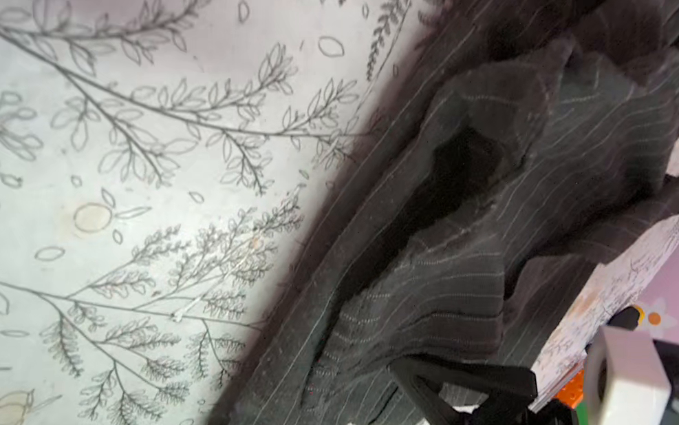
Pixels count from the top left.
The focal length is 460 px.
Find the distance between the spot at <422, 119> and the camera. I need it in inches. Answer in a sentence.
The spot at <422, 119> appears at a camera distance of 6.3 inches.

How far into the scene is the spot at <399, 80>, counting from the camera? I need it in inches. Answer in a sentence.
Measured from the camera, the spot at <399, 80> is 6.5 inches away.

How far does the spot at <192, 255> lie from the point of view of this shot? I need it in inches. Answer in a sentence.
Measured from the camera, the spot at <192, 255> is 6.3 inches away.

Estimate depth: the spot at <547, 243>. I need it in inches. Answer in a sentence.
The distance from the camera to the spot at <547, 243> comes out to 9.7 inches.

